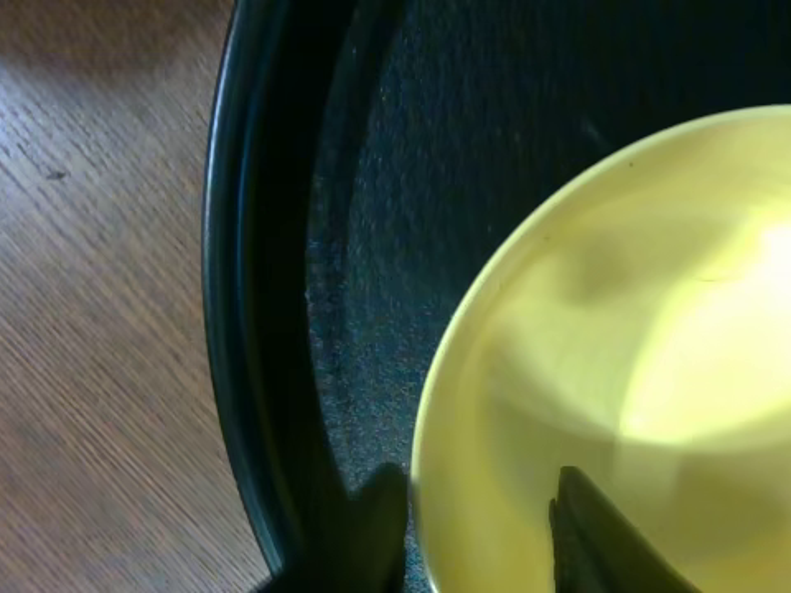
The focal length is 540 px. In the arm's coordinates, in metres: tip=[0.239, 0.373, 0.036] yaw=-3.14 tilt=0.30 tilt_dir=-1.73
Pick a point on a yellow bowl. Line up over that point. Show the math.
Yellow bowl: pixel (724, 340)
Spot straight below the gripper: (472, 460)
Error right in the image ≈ 0.056 m
Error up in the image ≈ 0.022 m
Image right, in the arm's axes = (cos(yaw), sin(yaw)) = (cos(-3.14), sin(-3.14)) = (-1.000, -0.002)
Image up, in the arm's axes = (-sin(yaw), cos(yaw)) = (0.002, -1.000)
Move = error right × image right + error up × image up = 0.056 × (-1.000, -0.002) + 0.022 × (0.002, -1.000) = (-0.056, -0.022) m
Target = tip + move = (0.239, 0.373) + (-0.056, -0.022) = (0.183, 0.351) m
Distance to move = √((-0.056)² + (-0.022)²) = 0.060 m
Lined up already (within 0.02 m)? 0.060 ≥ 0.02, so no
